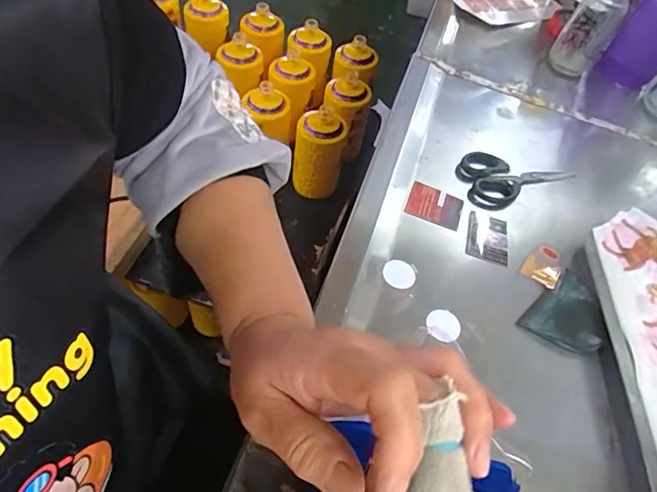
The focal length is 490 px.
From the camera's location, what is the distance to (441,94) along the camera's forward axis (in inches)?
22.23

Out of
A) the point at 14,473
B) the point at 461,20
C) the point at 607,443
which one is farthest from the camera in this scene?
the point at 461,20

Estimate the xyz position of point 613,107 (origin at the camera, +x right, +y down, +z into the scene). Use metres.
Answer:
(0.390, -0.190, 0.666)

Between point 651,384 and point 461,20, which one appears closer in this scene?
point 651,384

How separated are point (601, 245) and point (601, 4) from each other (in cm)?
31.9

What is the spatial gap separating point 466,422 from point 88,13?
0.765 ft

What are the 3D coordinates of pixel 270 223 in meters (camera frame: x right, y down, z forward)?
(-0.038, -0.015, 0.318)

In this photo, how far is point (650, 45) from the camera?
0.625 meters

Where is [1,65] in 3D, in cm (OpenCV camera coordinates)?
(-12.5, -6.9, 18.6)

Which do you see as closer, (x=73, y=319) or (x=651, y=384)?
(x=73, y=319)

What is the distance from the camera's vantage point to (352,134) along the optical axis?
91.1cm

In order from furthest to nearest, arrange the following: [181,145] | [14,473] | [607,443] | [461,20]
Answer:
[461,20] > [607,443] > [181,145] > [14,473]

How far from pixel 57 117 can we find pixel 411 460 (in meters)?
0.203

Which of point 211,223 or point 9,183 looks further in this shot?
point 211,223

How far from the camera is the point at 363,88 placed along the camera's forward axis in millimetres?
887

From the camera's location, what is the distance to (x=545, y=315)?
408 mm

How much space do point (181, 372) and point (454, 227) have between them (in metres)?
0.287

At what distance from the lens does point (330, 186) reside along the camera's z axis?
88.5 cm

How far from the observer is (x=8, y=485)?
226 mm

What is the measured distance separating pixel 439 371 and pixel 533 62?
645 mm

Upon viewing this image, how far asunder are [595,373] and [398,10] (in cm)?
177.9

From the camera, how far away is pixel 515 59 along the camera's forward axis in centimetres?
71.3

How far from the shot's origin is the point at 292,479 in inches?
11.50
